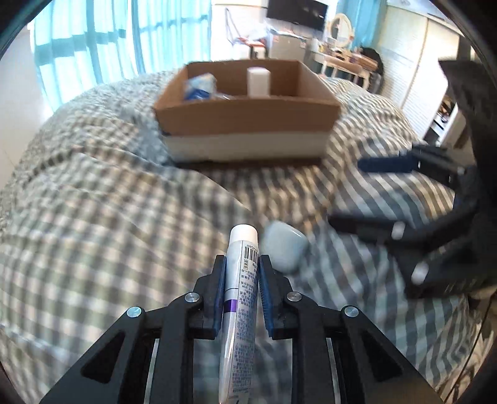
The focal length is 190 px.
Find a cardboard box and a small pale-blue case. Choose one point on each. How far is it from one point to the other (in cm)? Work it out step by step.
Cardboard box: pixel (248, 120), depth ≈ 20.7 cm
Small pale-blue case: pixel (285, 247), depth ≈ 19.8 cm
Offset in the image plane ≈ 15.1 cm
Depth offset = 20.7 − 19.8 = 0.9 cm
Distance = √(offset in the image plane² + depth offset²) = √(15.1² + 0.9²) = 15.1 cm
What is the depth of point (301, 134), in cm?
22.9
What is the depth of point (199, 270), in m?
0.17
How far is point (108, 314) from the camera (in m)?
0.09
